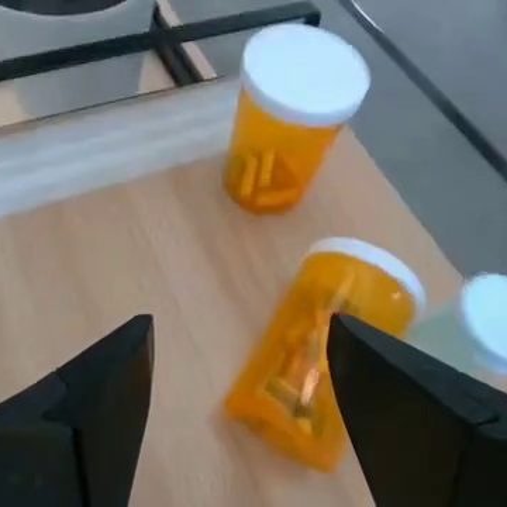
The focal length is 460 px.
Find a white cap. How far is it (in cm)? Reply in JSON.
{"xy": [304, 72], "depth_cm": 15.7}
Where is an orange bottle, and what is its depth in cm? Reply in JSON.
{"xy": [355, 280], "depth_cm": 15.3}
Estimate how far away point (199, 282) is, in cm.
18.7
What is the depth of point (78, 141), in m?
0.212
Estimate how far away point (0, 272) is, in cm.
17.8
